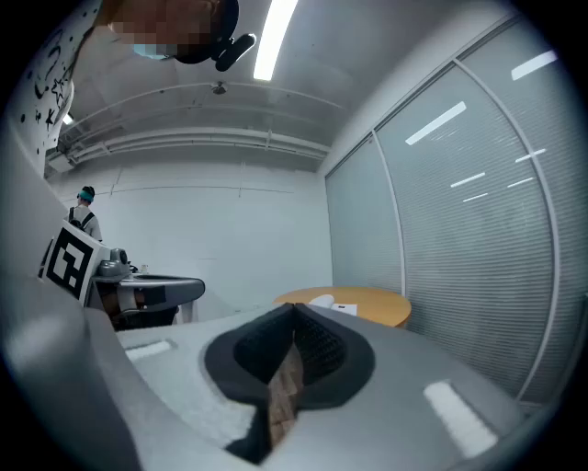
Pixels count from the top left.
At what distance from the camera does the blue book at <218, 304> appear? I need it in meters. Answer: This image doesn't seem to have a blue book in it.
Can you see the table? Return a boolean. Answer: true
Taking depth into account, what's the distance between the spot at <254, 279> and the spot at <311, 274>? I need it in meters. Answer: approximately 0.87m
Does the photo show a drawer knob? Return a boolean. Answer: false
